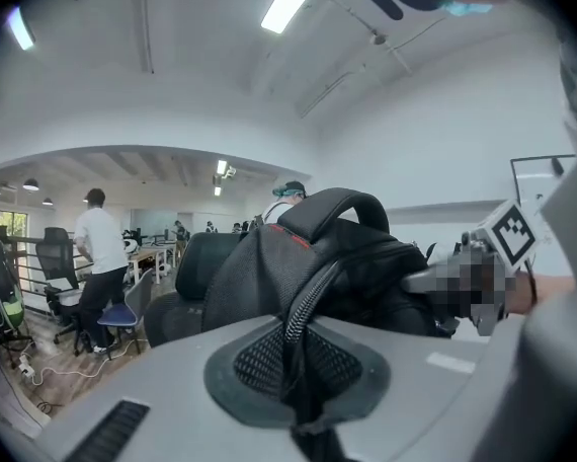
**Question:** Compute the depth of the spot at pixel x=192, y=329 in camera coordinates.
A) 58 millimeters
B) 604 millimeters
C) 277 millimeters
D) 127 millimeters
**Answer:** C

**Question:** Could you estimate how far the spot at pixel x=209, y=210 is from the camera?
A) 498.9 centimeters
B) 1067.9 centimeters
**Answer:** A

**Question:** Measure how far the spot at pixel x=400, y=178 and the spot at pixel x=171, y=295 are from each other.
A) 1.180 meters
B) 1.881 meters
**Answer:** B

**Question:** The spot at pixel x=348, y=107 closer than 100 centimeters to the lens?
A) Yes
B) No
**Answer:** B

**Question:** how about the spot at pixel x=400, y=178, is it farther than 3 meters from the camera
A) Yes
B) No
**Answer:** B

